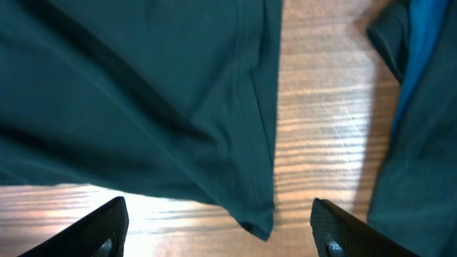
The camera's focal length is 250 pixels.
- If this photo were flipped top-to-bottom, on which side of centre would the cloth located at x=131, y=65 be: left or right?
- left
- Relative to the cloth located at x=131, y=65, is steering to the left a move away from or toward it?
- toward
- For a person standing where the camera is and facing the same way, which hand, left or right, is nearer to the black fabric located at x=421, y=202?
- right
